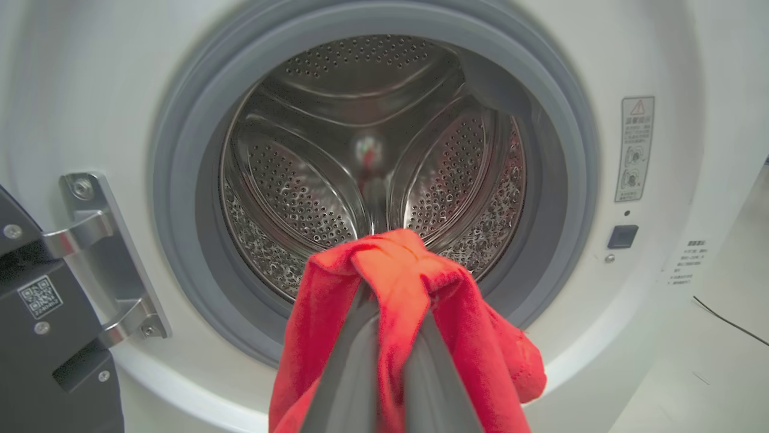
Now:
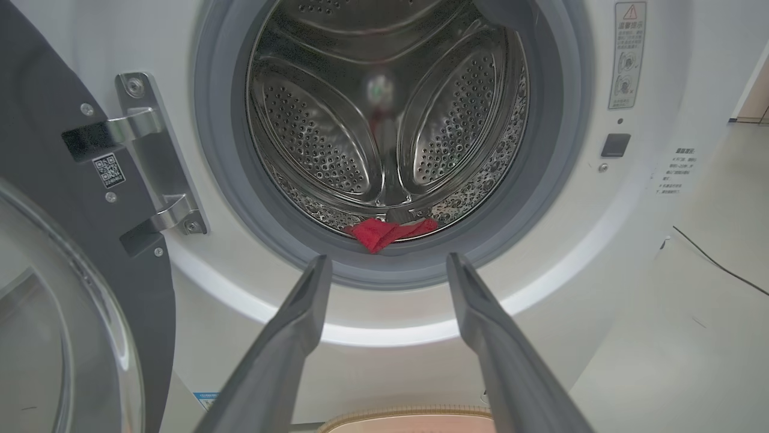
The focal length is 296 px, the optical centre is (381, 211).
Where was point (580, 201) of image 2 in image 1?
[586, 294]
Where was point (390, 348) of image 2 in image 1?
out of view
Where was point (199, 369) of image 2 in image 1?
out of view
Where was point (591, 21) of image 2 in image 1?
[598, 115]
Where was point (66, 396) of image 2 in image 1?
out of view
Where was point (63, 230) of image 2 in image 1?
out of view
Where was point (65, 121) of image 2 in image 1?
out of view
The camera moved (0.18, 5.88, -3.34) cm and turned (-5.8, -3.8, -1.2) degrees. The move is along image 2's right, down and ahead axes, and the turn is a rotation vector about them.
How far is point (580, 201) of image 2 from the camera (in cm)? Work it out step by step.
Match in image 1: (586, 294)
Lens distortion: small
With the camera's turn undone = (586, 294) rotated by (5.8, 3.8, 1.2) degrees = (609, 270)
Shift in y = 270 - 201 = 69 px
Pixels from centre = 270 - 211 = 59 px
Depth = (focal length * move down - pixels from centre * move ahead) / shift = (296 * 5.88 - 59 * (-3.34)) / 69 = (1740.48 - (-197.06)) / 69 = 1937.54 / 69 = 28.1 cm
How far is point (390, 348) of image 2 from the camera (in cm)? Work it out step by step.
Match in image 1: out of view, so can't triangulate
Estimated depth: about 34.8 cm
